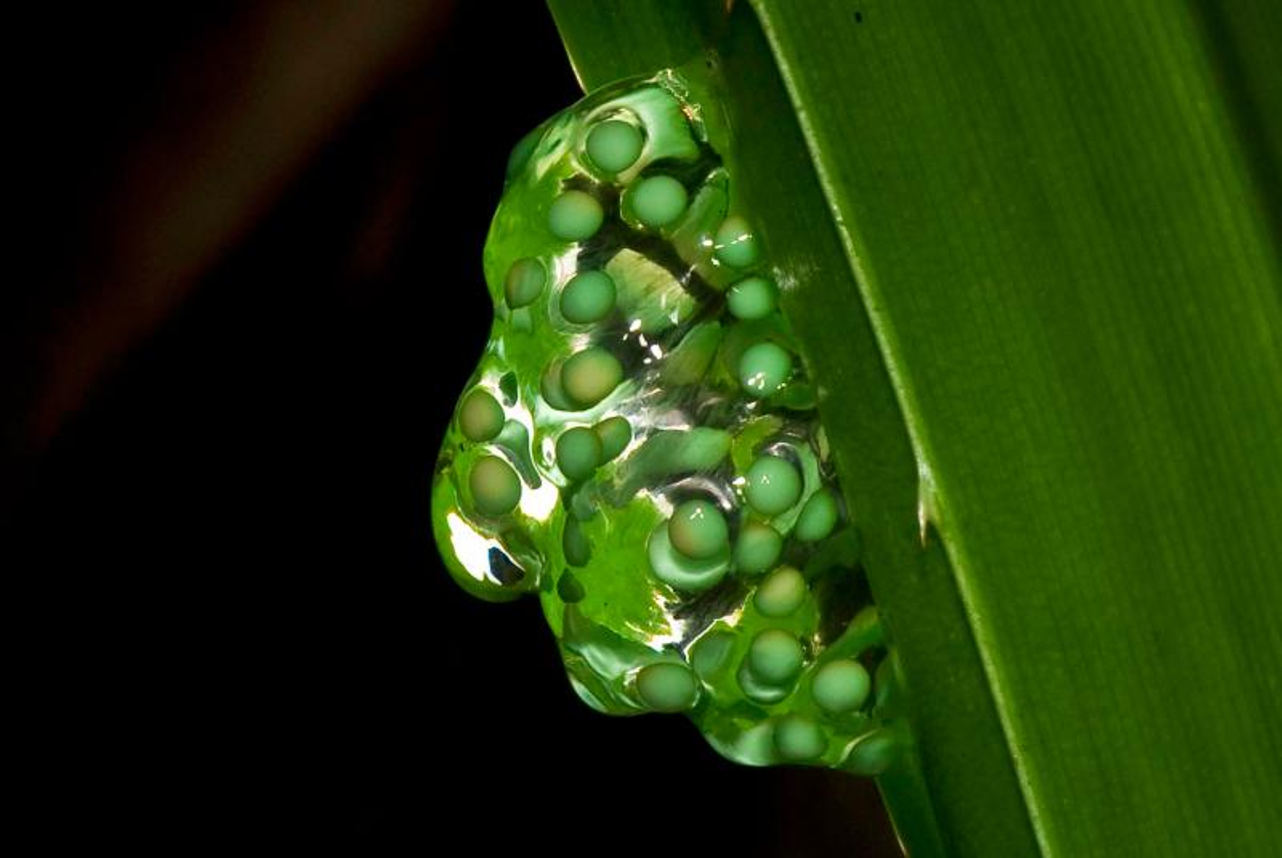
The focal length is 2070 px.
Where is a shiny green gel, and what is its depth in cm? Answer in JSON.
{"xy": [664, 445], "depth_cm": 8.5}
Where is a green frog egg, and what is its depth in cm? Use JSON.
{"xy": [683, 565], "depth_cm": 8.4}
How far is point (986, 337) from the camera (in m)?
0.072
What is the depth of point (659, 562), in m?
0.084
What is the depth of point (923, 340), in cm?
7.2
